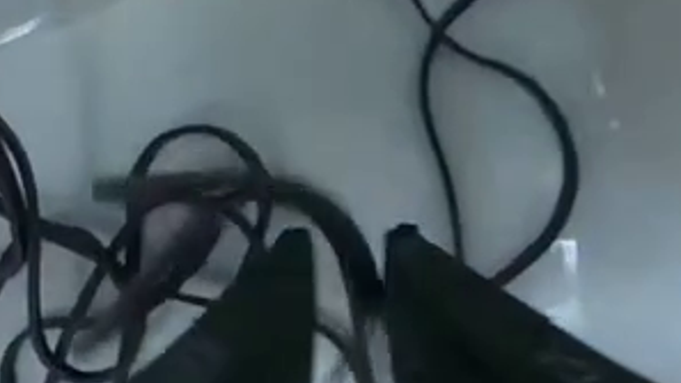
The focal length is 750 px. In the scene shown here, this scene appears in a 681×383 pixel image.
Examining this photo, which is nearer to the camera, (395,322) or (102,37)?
(395,322)

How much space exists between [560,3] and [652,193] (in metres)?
0.039

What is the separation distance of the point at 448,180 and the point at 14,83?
89 mm

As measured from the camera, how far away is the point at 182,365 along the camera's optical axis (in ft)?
0.220

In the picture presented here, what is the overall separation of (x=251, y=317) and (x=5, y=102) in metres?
0.097

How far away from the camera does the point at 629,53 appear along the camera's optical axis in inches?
5.44

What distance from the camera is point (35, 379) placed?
15.7cm

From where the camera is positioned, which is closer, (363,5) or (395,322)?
(395,322)

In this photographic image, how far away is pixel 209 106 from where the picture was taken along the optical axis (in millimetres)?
144

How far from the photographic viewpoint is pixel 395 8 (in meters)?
0.139

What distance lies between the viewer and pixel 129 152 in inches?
5.81

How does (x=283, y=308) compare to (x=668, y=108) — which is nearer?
(x=283, y=308)

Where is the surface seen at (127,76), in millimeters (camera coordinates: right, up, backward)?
(-43, 23, -144)

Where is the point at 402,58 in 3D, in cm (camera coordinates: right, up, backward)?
(1.1, 2.5, -14.1)

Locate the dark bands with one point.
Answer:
(161, 251)

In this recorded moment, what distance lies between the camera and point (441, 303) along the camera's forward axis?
0.082 m

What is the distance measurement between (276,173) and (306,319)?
68mm

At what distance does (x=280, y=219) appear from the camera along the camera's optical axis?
147 mm
